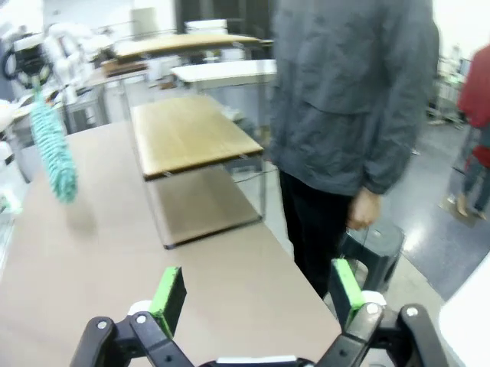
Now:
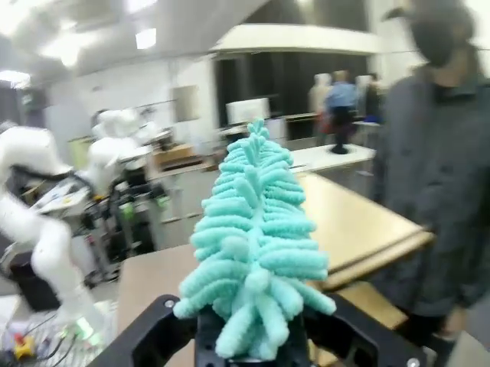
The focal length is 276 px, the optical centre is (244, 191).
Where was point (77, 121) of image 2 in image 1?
hidden
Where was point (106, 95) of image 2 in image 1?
[66, 18]
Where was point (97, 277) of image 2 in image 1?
hidden
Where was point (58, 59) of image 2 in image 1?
out of view
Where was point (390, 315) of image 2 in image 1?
[239, 141]
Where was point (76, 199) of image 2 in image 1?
[26, 111]
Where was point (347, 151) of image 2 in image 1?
hidden
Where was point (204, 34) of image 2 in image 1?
out of view
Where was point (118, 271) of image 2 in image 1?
hidden
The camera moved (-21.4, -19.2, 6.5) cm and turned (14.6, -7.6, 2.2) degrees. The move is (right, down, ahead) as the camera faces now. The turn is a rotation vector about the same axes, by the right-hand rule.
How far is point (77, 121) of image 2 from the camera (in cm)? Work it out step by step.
Match in image 1: hidden, so can't triangulate
Estimated depth ≈ 460.3 cm
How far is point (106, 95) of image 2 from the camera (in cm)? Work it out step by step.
Match in image 1: (66, 18)
Lens distortion: too large to triangulate
Estimated depth ≈ 474.1 cm
